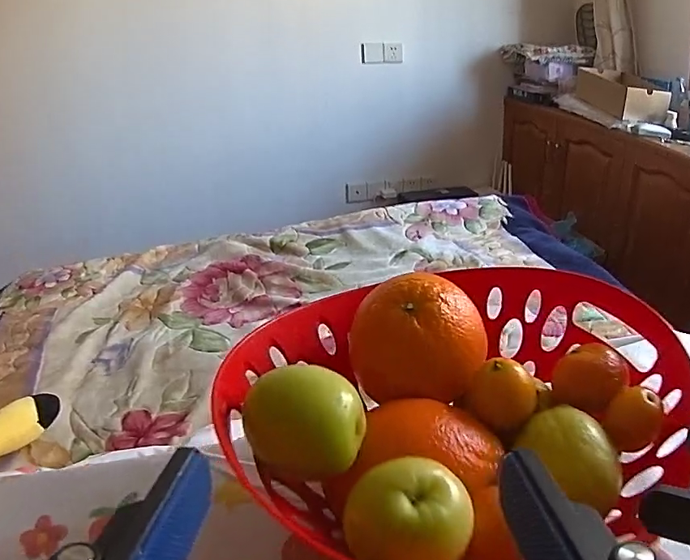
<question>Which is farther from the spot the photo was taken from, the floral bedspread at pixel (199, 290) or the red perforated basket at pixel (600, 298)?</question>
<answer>the floral bedspread</answer>
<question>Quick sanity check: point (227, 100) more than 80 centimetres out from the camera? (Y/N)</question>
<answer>Y</answer>
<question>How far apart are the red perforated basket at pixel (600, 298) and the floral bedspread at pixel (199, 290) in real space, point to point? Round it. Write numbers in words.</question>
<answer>ninety-three centimetres</answer>
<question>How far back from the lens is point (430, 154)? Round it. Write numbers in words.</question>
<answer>two hundred seventeen centimetres</answer>
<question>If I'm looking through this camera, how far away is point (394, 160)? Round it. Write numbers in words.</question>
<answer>two hundred fourteen centimetres</answer>
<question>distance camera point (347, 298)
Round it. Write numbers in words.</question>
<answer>thirty-two centimetres</answer>
